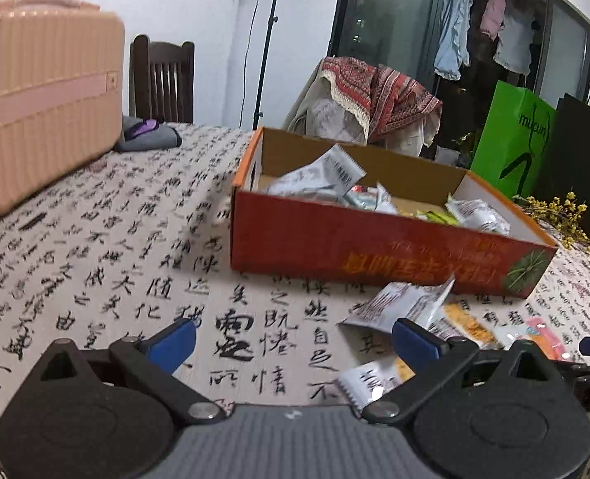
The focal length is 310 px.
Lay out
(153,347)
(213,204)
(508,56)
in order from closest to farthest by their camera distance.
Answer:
(153,347) < (213,204) < (508,56)

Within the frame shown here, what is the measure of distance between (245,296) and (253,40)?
68.07 inches

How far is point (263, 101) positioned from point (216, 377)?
1.742 metres

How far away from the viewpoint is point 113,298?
0.619ft

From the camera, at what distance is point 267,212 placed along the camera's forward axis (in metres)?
0.209

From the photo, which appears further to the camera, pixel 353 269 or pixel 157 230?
pixel 157 230

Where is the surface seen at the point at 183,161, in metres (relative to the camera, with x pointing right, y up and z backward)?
(-0.169, 0.119, -0.439)

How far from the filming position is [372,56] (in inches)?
68.39

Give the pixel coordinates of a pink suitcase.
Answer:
[37, 107]

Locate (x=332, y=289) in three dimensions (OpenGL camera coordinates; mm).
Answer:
(30, -40, -241)

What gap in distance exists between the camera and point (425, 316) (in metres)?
0.178

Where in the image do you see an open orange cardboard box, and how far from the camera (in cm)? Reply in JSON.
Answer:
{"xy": [379, 254], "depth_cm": 23.1}

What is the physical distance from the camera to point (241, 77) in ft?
5.376

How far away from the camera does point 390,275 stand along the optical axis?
0.245 metres

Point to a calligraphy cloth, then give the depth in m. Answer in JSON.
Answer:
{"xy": [132, 251], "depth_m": 0.237}

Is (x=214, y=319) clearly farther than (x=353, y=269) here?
No

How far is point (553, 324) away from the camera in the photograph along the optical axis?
0.237m

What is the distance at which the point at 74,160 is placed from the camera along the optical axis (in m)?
0.337

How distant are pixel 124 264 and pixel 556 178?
0.839m

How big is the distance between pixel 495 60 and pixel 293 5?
6.953 ft
